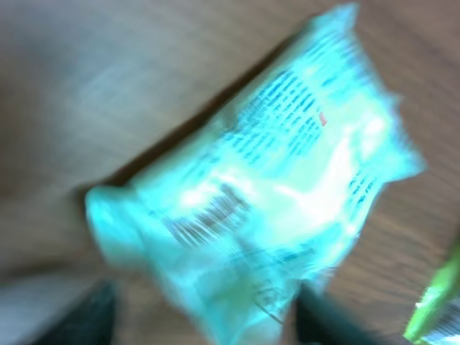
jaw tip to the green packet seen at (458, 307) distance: 0.24 meters
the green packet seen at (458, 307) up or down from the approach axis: down
